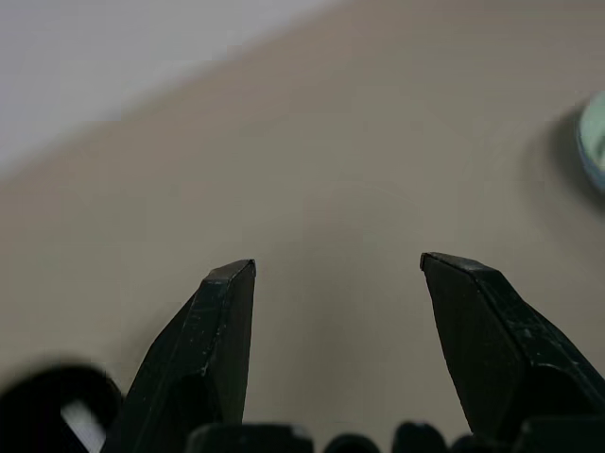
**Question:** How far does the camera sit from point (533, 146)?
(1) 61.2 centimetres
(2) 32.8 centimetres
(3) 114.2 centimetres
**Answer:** 2

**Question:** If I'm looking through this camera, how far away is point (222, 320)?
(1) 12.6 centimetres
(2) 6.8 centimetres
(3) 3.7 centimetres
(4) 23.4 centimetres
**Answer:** 2

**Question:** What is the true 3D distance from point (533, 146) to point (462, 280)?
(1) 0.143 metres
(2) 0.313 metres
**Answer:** 2

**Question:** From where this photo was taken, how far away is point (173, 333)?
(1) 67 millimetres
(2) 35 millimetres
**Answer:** 1

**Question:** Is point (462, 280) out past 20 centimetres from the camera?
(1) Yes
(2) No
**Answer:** 2

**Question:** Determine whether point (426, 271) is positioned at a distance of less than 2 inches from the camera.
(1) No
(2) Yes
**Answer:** 1

